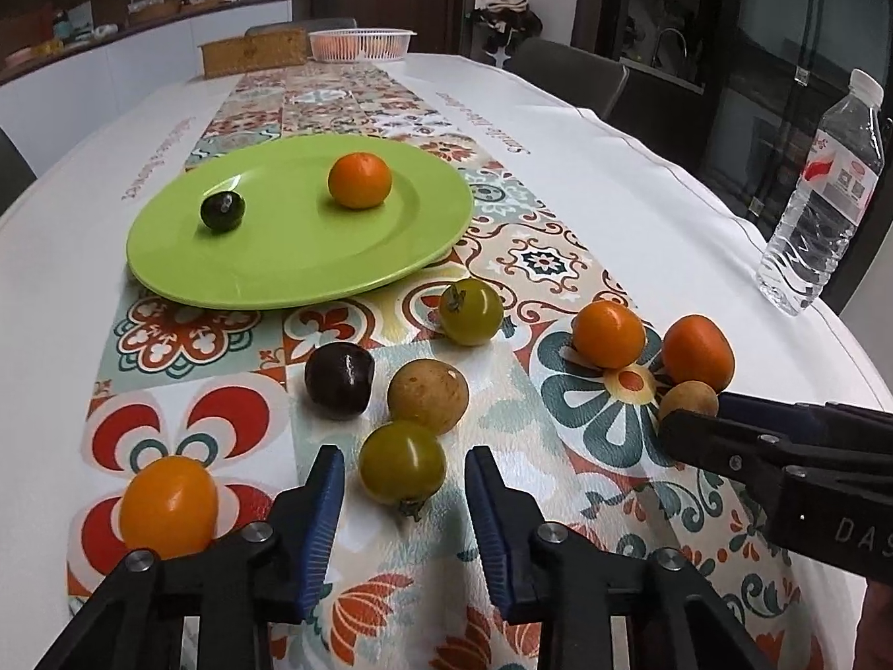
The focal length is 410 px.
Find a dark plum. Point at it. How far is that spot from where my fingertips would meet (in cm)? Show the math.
Where the fingertips would meet: pixel (403, 459), depth ≈ 13.1 cm
Dark plum: pixel (340, 379), depth ≈ 14.1 cm
Forward = object depth − fingertip depth = 14.1 − 13.1 = 1.0 cm
Right of the fingertips ≈ -2.2 cm
Down from the fingertips ≈ -2.6 cm
Straight-line distance = √(forward² + right² + down²) = √(1.0² + (-2.2)² + (-2.6)²) = 3.5 cm
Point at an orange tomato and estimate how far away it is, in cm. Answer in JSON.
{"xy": [169, 506], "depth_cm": 9.9}
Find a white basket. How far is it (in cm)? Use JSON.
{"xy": [360, 43], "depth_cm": 71.1}
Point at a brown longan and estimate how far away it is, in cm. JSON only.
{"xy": [688, 401], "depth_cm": 13.4}
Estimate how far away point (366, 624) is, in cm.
10.2
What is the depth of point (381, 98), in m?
0.485
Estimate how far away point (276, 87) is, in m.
0.563
